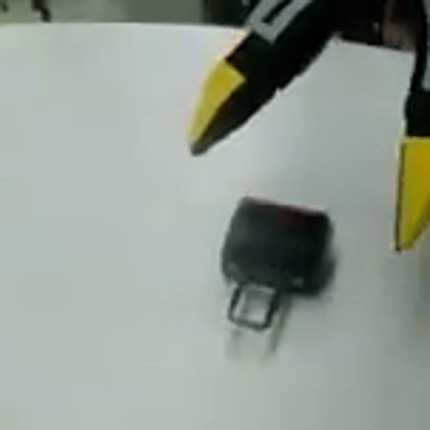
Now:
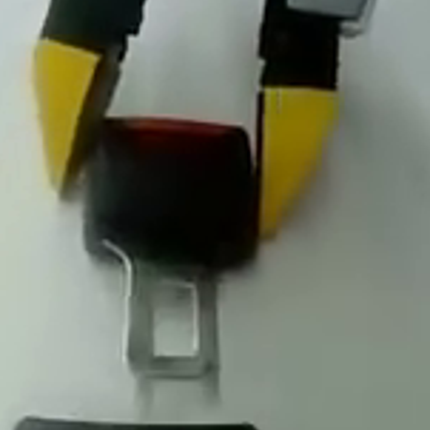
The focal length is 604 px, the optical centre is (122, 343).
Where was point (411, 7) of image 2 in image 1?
out of view
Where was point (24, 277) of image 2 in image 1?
[140, 390]
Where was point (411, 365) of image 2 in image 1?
out of view
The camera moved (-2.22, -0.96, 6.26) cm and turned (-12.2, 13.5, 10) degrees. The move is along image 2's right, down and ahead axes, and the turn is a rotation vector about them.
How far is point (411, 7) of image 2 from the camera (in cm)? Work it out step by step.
Match in image 1: out of view, so can't triangulate
Depth by eye ≈ 29.8 cm
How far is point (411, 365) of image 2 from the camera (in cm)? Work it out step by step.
Match in image 1: out of view, so can't triangulate
Depth by eye ≈ 16.5 cm
